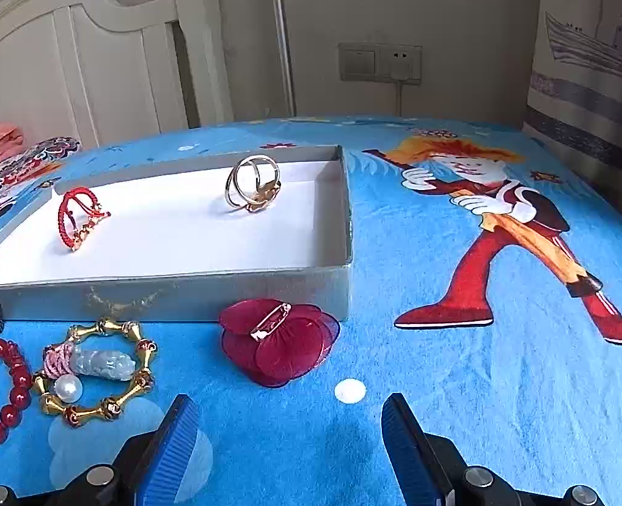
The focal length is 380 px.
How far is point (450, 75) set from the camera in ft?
2.330

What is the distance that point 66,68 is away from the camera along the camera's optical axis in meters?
0.850

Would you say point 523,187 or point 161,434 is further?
point 523,187

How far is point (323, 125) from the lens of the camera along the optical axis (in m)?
0.488

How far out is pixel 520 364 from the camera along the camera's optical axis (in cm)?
14.9

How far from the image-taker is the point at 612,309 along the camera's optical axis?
0.173m

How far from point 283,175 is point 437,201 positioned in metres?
0.126

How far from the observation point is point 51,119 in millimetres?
961

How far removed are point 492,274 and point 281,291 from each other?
126mm

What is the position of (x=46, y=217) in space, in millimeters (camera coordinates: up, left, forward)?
(45, 257, 304)

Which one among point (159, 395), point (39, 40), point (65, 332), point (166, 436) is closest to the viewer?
point (166, 436)

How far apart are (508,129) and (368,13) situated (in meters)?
0.412

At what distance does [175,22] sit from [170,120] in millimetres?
263

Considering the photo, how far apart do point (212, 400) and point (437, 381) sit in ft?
0.313

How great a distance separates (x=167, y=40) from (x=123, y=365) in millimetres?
881

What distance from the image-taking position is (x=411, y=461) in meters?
0.084

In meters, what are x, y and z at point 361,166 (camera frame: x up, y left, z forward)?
(0.082, -0.048, 0.350)

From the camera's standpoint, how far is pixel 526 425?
0.122m

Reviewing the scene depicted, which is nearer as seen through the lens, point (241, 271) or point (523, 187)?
point (241, 271)

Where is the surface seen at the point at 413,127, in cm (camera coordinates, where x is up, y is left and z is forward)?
(17.0, -13.6, 47.2)

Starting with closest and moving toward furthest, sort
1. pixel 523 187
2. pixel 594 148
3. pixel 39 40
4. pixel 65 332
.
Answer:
pixel 65 332 < pixel 523 187 < pixel 594 148 < pixel 39 40

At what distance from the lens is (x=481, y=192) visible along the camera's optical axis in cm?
29.6

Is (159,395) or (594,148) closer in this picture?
(159,395)
